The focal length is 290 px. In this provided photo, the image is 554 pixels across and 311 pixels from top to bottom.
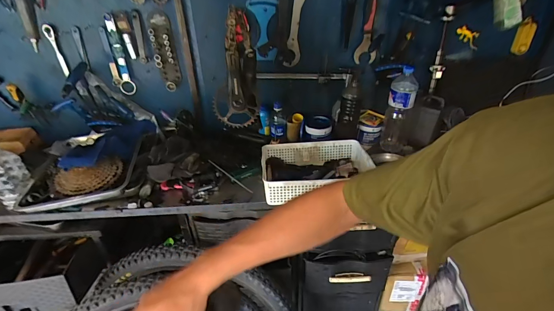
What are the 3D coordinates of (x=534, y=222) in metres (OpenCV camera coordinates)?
(0.173, 0.045, 0.198)

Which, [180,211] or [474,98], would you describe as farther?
[474,98]

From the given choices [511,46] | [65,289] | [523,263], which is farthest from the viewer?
[511,46]

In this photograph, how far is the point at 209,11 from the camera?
3.091 feet

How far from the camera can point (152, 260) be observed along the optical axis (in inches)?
35.09

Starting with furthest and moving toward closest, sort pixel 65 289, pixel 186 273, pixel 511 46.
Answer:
pixel 511 46 > pixel 65 289 > pixel 186 273

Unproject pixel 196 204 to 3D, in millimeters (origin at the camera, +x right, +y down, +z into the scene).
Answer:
(-239, 146, 868)

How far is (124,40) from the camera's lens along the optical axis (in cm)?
97.4

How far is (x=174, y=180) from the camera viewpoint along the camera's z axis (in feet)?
3.052

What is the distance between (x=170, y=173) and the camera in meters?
0.881

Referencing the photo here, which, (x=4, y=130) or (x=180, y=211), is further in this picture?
(x=4, y=130)

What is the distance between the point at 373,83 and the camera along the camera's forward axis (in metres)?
1.128

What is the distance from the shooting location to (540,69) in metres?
1.061

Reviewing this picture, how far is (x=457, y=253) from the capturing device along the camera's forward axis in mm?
254

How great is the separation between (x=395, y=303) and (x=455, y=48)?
3.364 ft

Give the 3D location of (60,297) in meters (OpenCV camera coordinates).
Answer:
(-0.616, 0.406, 0.838)

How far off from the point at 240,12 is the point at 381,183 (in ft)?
1.876

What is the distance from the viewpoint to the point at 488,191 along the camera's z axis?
0.773 ft

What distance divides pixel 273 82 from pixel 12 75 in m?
0.912

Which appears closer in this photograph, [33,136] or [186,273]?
[186,273]

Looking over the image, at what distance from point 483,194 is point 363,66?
94.6cm

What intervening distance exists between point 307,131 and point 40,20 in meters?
0.943

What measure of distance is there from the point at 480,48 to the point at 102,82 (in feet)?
4.386
